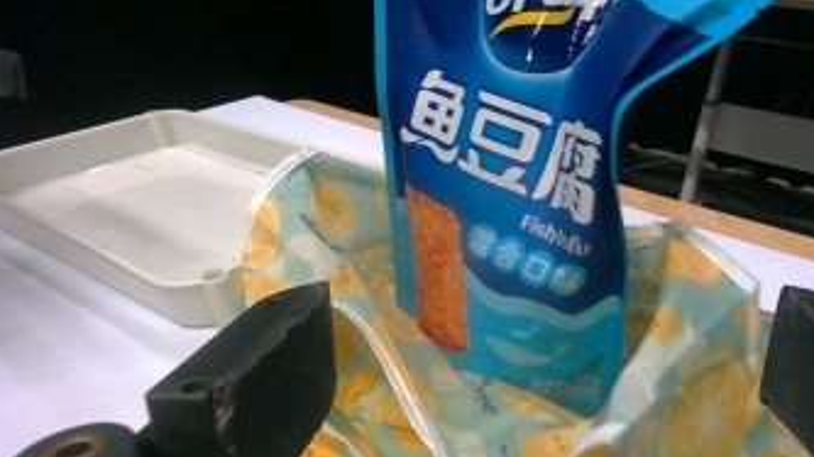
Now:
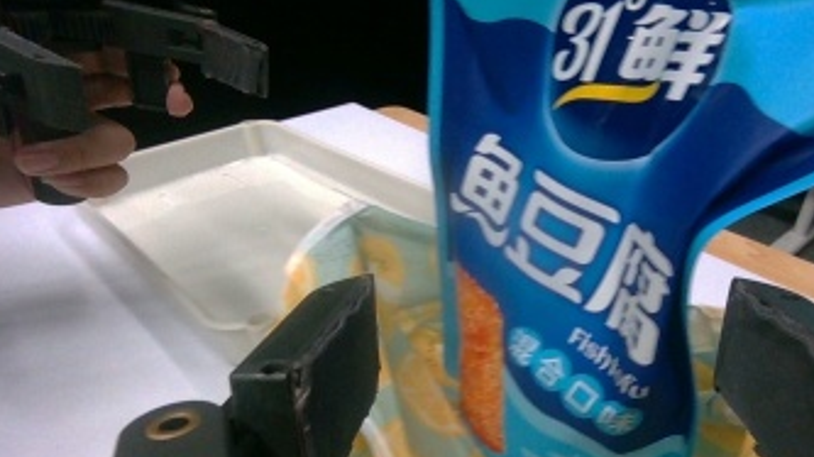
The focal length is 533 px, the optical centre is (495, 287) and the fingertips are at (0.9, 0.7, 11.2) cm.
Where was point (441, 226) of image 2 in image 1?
[390, 162]
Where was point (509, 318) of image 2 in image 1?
[466, 221]
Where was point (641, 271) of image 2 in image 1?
[575, 150]
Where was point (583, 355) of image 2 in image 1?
[534, 235]
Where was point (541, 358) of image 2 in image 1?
[498, 246]
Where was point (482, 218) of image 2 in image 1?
[432, 143]
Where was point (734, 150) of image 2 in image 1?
[636, 42]
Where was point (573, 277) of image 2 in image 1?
[518, 174]
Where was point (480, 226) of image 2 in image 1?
[431, 150]
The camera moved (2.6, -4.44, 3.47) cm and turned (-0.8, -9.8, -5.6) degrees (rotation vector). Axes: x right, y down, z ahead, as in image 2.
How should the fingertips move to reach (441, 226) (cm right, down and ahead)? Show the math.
In image 1: (390, 162)
Lens distortion: small
With the camera's turn undone = (390, 162) rotated by (0.8, 9.8, 5.6) degrees = (495, 151)
Parallax in y = 151 - 226 = -75 px
Pixels from centre = 151 - 287 = -136 px
Depth = (focal length · move down - pixels from centre · move ahead) / parallax = (533 · (-4.44) - (-136) · 3.47) / (-75) = (-2366.52 - (-471.92)) / (-75) = -1894.6 / (-75) = 25.3 cm
Right of the camera = (x - centre x) · depth / focal length = (441 - 495) · 25.3 / 533 = -2.6 cm
Down from the camera = (y - centre y) · depth / focal length = (226 - 287) · 25.3 / 533 = -2.9 cm
Offset = (right, down, depth) - fingertips = (-2.6, -2.9, 25.3) - (0.9, 0.7, 11.2) = (-3.5, -3.6, 14.1) cm
Is that point where the fingertips would close? no
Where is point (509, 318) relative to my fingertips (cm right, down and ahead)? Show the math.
In image 1: (466, 221)
Lens distortion: small
With the camera's turn undone = (466, 221) rotated by (0.8, 9.8, 5.6) degrees = (564, 215)
Parallax in y = 215 - 318 = -103 px
Pixels from centre = 215 - 287 = -72 px
Depth = (focal length · move down - pixels from centre · move ahead) / parallax = (533 · (-4.44) - (-72) · 3.47) / (-103) = (-2366.52 - (-249.84)) / (-103) = -2116.68 / (-103) = 20.6 cm
Right of the camera = (x - centre x) · depth / focal length = (509 - 495) · 20.6 / 533 = 0.5 cm
Down from the camera = (y - centre y) · depth / focal length = (318 - 287) · 20.6 / 533 = 1.2 cm
Offset = (right, down, depth) - fingertips = (0.5, 1.2, 20.6) - (0.9, 0.7, 11.2) = (-0.4, 0.5, 9.4) cm
Is that point where the fingertips would close? no
